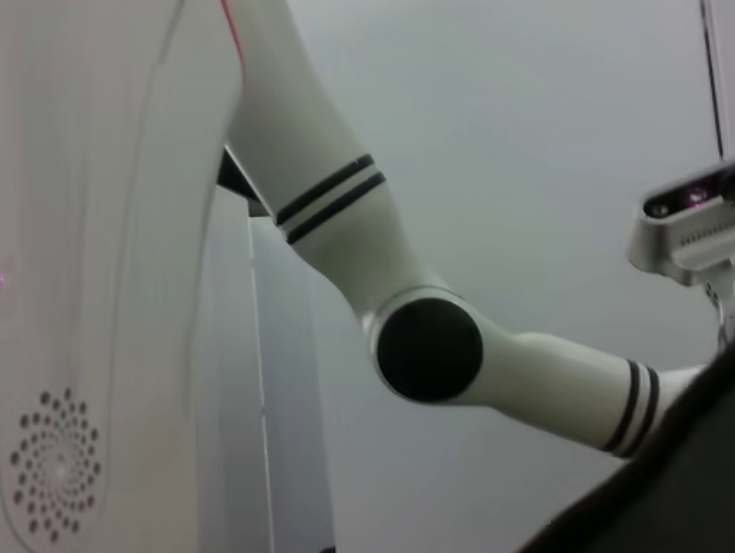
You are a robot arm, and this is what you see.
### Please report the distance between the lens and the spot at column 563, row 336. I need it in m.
The spot at column 563, row 336 sits about 0.786 m away.

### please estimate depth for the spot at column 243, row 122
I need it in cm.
47.8 cm.

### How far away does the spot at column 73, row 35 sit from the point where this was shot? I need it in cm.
It's about 26.6 cm away.

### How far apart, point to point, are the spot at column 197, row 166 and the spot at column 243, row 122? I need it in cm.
Looks like 13.4 cm.

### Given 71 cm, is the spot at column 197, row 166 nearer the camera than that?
yes

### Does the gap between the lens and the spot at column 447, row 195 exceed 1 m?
no

